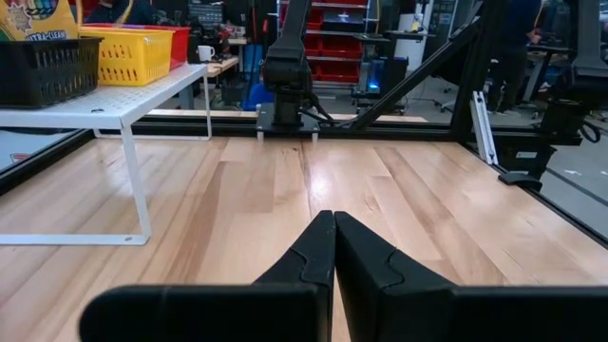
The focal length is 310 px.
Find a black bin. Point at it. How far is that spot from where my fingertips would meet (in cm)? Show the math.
Where the fingertips would meet: pixel (335, 227), depth ≈ 11.0 cm
Black bin: pixel (49, 67), depth ≈ 26.0 cm
Ahead = object depth − fingertip depth = 26.0 − 11.0 = 15.0 cm
Right of the fingertips ≈ -22.9 cm
Down from the fingertips ≈ -10.9 cm
Total distance = √(ahead² + right² + down²) = √(15.0² + (-22.9)² + (-10.9)²) = 29.5 cm
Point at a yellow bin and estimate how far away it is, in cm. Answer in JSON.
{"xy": [134, 48], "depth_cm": 33.3}
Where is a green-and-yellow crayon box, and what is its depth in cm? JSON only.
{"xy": [34, 19], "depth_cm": 25.4}
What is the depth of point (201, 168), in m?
0.479
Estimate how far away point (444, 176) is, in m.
0.497
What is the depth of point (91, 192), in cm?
40.3
